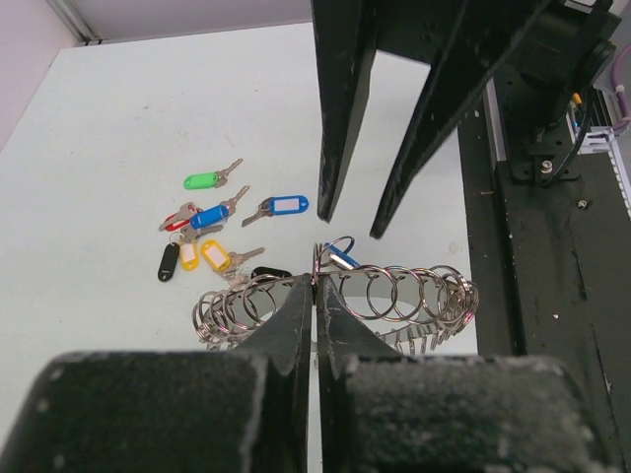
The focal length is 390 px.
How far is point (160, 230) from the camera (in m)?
0.49
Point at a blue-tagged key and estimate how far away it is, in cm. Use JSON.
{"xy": [290, 204], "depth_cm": 46.6}
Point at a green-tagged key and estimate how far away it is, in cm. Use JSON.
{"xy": [207, 179], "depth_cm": 50.6}
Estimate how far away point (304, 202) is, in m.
0.47
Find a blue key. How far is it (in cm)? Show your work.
Location: (209, 217)
Edge pixels: (190, 225), (227, 209)
Size in pixels = √((227 - 190)² + (225 - 209)²) = 40 px
Real size ≈ 5.0 cm
Distance from the camera = focal length × real size / size in pixels = 390 × 5.0 / 40 = 48.8 cm
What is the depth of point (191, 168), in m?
0.53
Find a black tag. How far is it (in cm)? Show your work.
Location: (172, 251)
Edge pixels: (163, 281), (174, 243)
Size in pixels = √((174 - 163)² + (281 - 243)²) = 40 px
Real size ≈ 4.7 cm
Distance from the camera = focal length × real size / size in pixels = 390 × 4.7 / 40 = 45.8 cm
